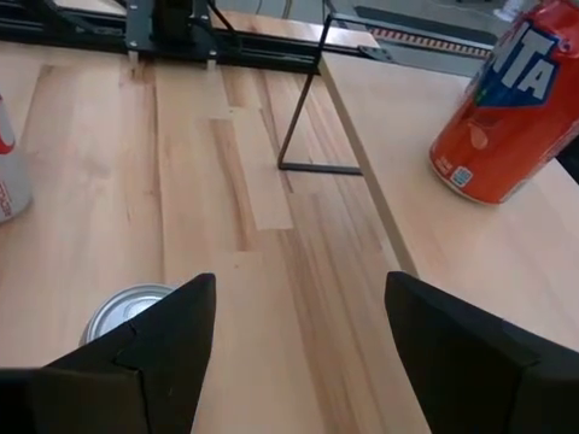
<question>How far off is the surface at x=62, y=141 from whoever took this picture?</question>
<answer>~16 in</answer>
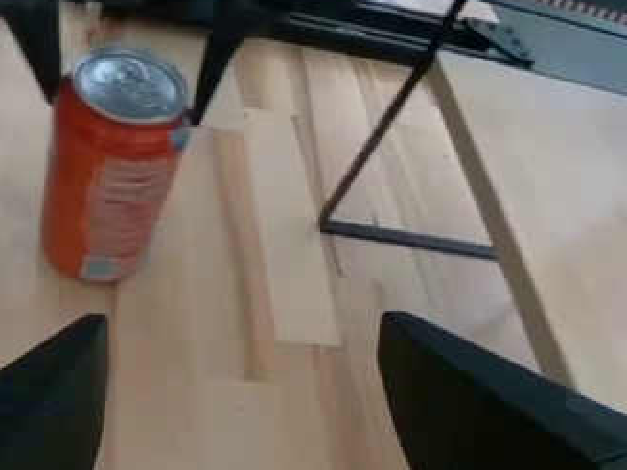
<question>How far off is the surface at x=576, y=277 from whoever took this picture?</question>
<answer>~10 in</answer>
